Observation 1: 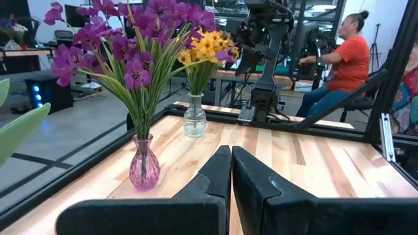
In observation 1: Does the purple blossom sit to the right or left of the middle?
left
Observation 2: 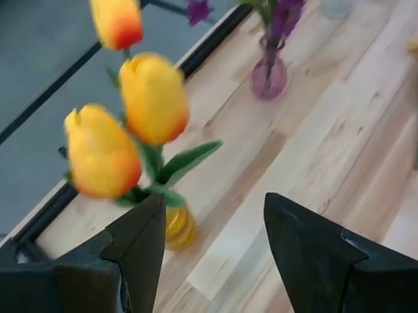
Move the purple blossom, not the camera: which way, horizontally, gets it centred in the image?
left
